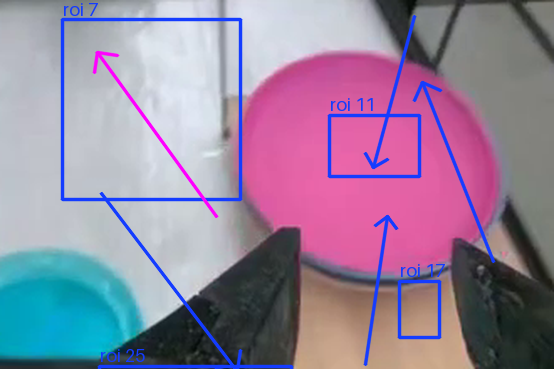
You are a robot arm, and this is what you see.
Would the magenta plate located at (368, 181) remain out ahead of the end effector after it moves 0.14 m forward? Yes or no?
Yes.

